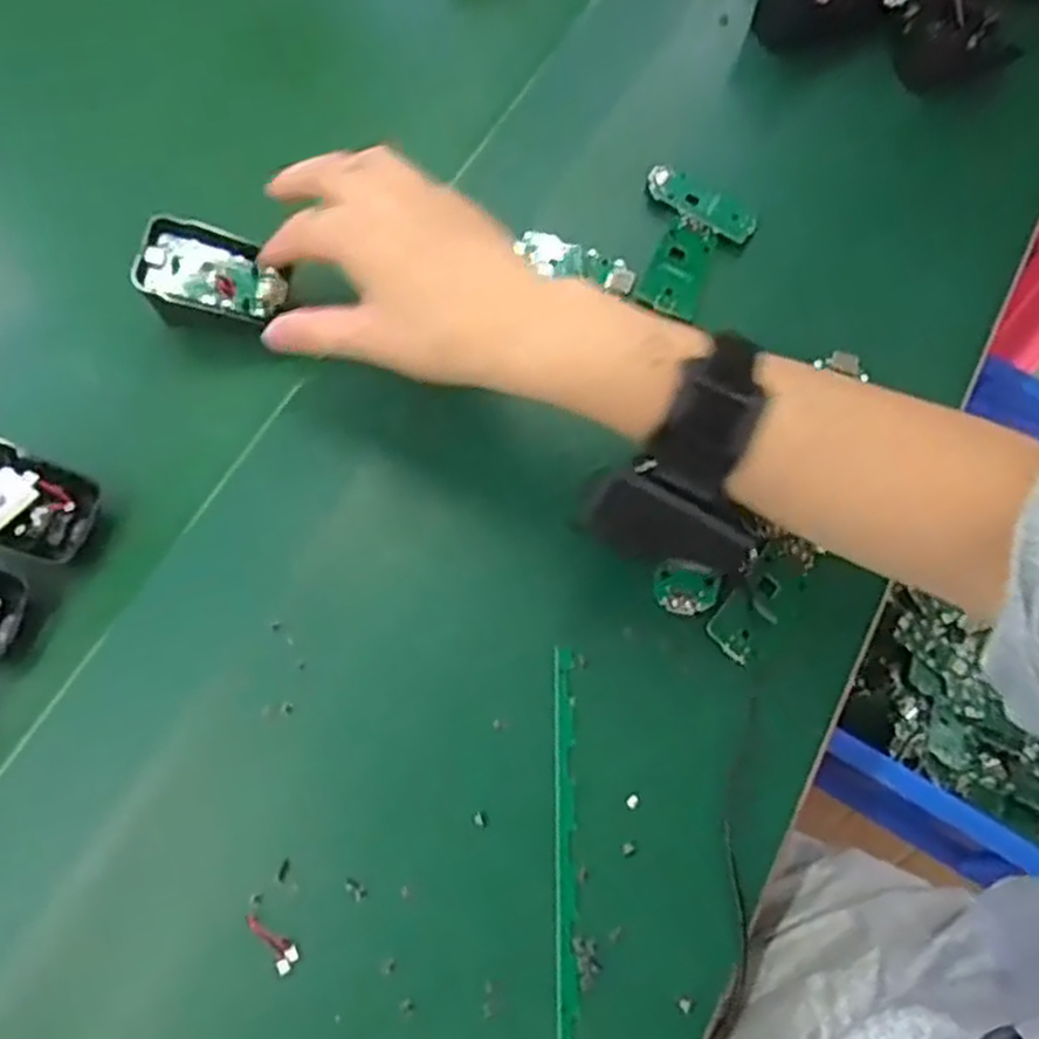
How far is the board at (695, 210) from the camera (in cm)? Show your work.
Edges: (646, 177), (754, 233)
Physical size ≈ 6.7 cm
Size in the image = √((754 - 646)² + (233 - 177)²) = 122 px
Focal length ≈ 850 px
Distance from the camera = focal length × physical size / size in the image = 850 × 6.7 / 122 = 46.7 cm
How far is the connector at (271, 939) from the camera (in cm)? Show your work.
Edges: (250, 912), (289, 974)
Physical size ≈ 2.8 cm
Size in the image = √((289 - 250)² + (974 - 912)²) = 73 px
Distance from the camera = focal length × physical size / size in the image = 850 × 2.8 / 73 = 32.6 cm
